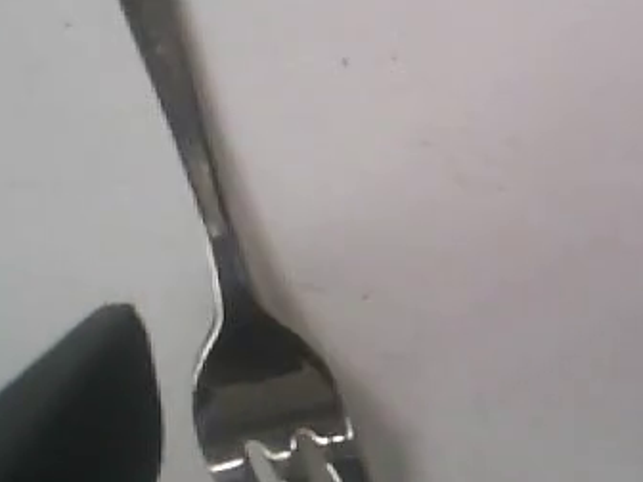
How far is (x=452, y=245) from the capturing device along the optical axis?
6.28 inches

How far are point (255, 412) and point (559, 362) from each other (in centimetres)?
5.4

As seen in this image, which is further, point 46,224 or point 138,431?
point 46,224

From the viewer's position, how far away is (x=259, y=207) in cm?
16.1

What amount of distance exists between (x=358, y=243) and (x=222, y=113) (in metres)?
0.032

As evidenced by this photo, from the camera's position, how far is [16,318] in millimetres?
171

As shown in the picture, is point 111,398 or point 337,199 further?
point 337,199

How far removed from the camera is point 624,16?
145 mm

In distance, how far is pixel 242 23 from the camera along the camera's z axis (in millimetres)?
152

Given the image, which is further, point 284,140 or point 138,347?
point 284,140

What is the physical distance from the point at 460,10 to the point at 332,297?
0.176 ft

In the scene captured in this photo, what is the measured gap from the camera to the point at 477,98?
15.1 centimetres

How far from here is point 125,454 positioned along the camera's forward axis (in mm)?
108

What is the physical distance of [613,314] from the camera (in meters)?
0.161

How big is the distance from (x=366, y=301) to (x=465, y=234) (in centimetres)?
2.1

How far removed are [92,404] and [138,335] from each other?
0.051ft

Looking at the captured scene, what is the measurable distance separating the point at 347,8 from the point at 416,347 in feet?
0.196

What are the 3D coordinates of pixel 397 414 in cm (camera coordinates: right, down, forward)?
(1.4, 3.1, 17.1)

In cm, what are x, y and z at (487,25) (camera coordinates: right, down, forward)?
(2.6, -3.4, 14.7)

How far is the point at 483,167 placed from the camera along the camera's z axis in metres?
0.155

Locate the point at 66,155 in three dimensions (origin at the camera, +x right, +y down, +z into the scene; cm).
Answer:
(-4.2, -1.4, 16.1)
